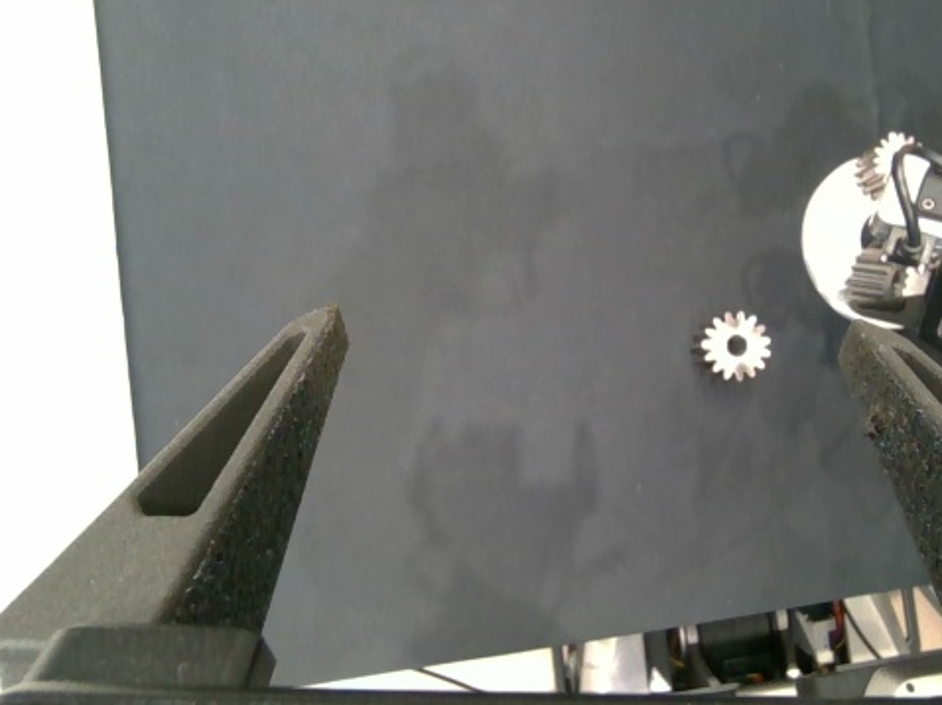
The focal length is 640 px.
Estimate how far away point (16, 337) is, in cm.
45.1
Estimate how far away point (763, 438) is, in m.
0.490
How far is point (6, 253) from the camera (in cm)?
45.5
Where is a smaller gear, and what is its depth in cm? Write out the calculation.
Pixel: (736, 343)
Edge pixels: (700, 346), (767, 346)
Size in pixels = 767 - 700 = 67 px
True size ~ 4.9 cm
Depth = focal length * true size / size in pixels = 640 * 4.9 / 67 = 46.8 cm
